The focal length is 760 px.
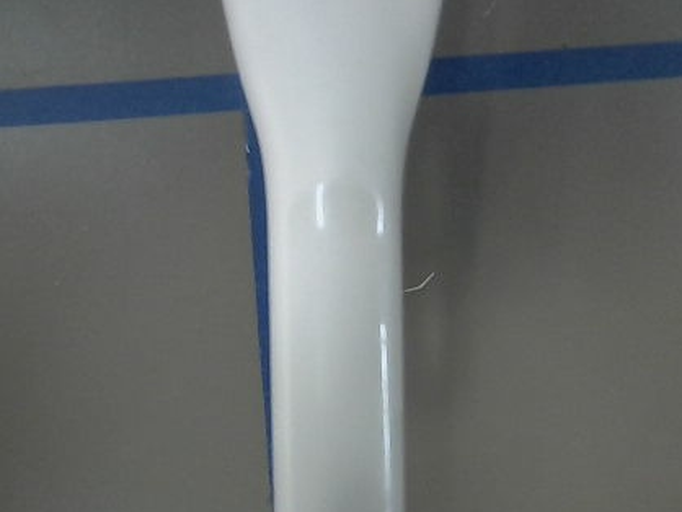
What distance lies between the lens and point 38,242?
0.21m

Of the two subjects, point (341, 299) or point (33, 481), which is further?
point (33, 481)

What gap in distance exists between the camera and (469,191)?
8.94 inches

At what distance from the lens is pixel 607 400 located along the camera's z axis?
270 millimetres

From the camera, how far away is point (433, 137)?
218 mm

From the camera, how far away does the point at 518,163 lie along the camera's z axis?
0.23 meters

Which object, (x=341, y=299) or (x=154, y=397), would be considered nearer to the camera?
(x=341, y=299)

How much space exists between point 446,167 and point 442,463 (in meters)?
0.11

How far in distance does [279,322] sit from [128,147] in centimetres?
9.7

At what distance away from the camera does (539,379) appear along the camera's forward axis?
0.856ft

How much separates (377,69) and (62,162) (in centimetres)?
11.4

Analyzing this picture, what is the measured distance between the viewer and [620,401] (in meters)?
0.27

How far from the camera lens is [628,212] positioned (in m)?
0.24

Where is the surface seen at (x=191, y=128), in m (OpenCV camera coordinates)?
(-0.040, -0.035, 0.204)

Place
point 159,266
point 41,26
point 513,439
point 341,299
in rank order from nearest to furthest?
point 341,299
point 41,26
point 159,266
point 513,439

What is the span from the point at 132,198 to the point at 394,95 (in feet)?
0.36

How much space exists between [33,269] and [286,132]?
4.78 inches

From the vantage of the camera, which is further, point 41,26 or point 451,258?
point 451,258

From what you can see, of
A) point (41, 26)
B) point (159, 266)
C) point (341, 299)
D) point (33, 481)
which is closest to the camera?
point (341, 299)

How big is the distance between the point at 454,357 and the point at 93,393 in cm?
11.7

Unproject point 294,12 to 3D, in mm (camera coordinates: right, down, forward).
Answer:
(-7, -37, 118)

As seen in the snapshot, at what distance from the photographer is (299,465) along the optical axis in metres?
0.13

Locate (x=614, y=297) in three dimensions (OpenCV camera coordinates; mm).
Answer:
(88, 14, 253)
